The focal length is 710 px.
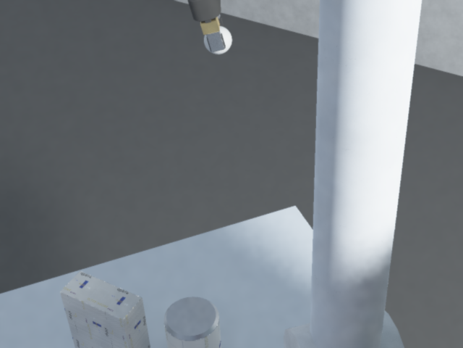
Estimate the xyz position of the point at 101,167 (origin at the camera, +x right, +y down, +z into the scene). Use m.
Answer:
(-0.504, -0.027, 2.750)

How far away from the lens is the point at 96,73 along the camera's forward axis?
330.4cm

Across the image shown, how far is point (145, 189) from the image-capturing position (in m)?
2.64

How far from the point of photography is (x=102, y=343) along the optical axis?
913mm

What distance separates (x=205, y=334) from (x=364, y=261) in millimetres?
337

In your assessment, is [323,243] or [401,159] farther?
[323,243]

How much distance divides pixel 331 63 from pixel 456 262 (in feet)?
6.24

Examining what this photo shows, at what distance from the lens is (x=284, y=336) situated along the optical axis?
81.0cm

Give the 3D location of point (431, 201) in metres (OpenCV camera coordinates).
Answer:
(0.715, 0.099, 2.530)

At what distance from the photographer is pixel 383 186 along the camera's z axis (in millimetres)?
604

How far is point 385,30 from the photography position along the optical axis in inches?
20.27

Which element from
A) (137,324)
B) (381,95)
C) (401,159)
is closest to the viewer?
(381,95)

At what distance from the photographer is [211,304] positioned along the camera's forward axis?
95.7 cm

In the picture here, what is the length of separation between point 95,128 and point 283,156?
80.1 centimetres

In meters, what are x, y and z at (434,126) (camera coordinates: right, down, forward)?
(0.827, -0.193, 2.888)

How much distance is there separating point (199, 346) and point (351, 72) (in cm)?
51.0

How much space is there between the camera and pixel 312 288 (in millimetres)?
719

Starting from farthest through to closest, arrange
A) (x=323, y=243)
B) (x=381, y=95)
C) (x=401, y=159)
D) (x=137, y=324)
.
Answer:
(x=137, y=324) > (x=323, y=243) > (x=401, y=159) > (x=381, y=95)

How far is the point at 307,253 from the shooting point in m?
1.18

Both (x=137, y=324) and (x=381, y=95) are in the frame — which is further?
(x=137, y=324)

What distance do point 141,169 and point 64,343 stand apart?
1.71 m

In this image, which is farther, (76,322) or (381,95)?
(76,322)

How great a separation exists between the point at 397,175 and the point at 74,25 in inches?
130.64
